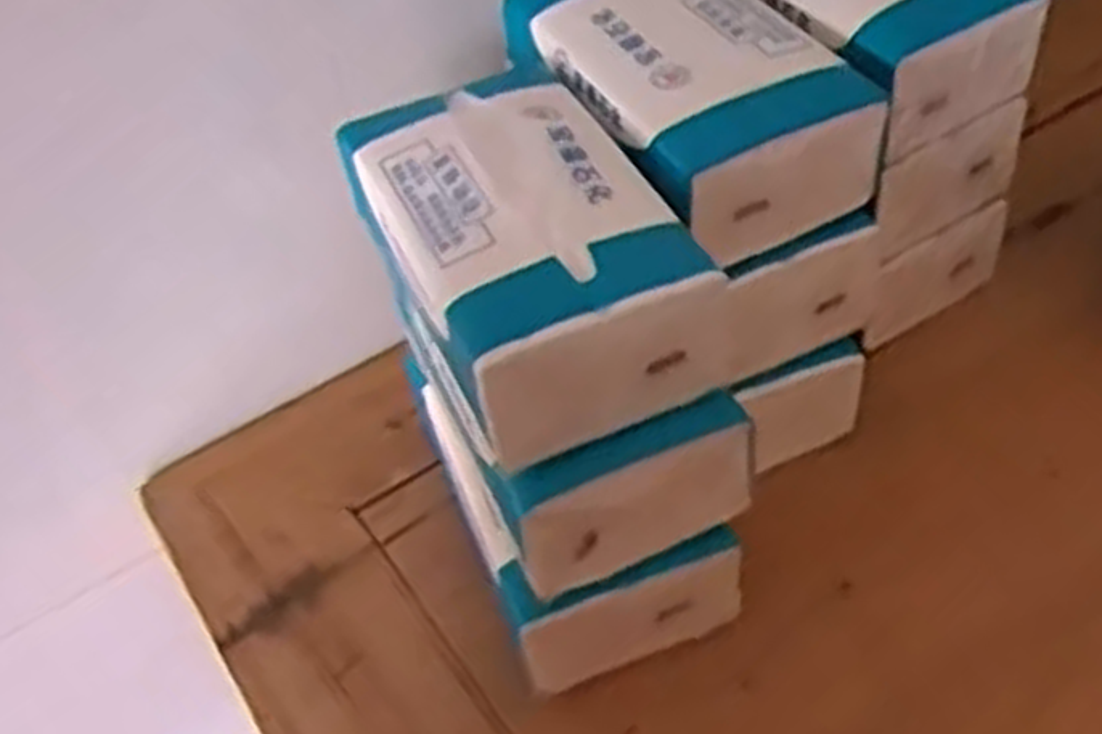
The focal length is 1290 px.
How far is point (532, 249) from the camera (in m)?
0.452
